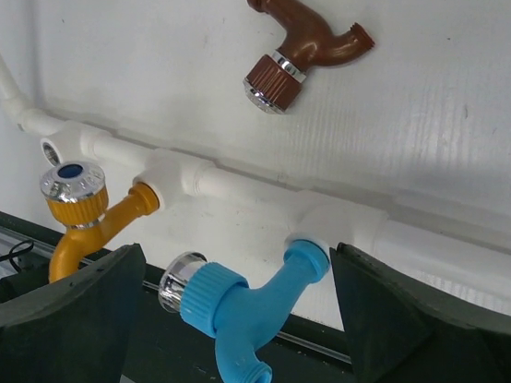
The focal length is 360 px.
Once the picture is given a quarter turn to the left, is the brown faucet at (310,46) positioned higher or lower than the orange faucet at (72,187)?
A: lower B: higher
B
Measuring x from the photo's centre, increasing to the left, is the orange faucet at (72,187)'s horizontal error positive or negative?
A: positive B: negative
A
